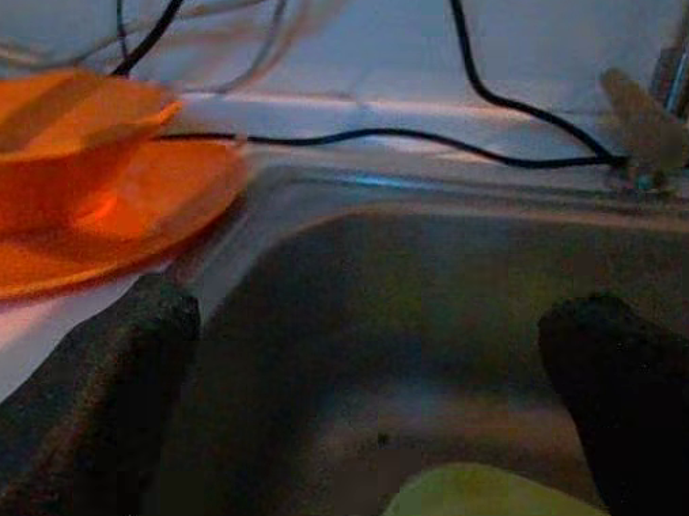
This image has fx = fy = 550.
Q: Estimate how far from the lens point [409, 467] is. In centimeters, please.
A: 36.9 cm
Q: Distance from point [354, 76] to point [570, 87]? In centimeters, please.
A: 15.5 cm
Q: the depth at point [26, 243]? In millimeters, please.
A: 268 mm
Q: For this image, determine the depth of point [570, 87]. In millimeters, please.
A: 386 mm
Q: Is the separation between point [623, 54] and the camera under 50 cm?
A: Yes
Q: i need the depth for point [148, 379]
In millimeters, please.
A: 76 mm
